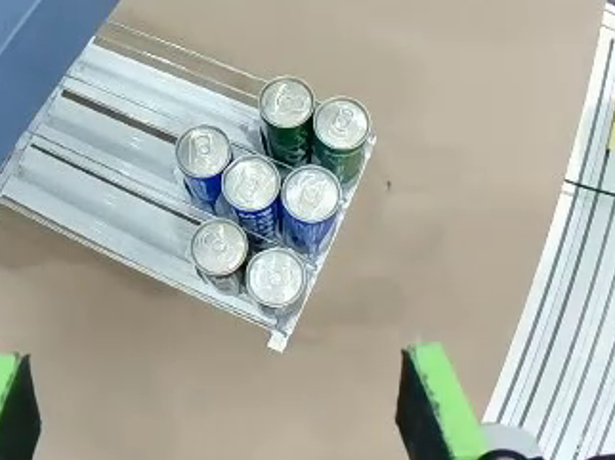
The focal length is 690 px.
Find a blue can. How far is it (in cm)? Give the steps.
Position in the image: (312, 189)
Endpoints: (283, 205), (337, 216)
Apparent size = √((337 - 283)² + (216 - 205)²) = 55 px
Real size ≈ 4.8 cm
Depth = focal length × real size / apparent size = 690 × 4.8 / 55 = 60.2 cm
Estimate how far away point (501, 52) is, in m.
0.772
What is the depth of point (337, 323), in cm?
68.5
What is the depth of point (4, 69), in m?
0.519
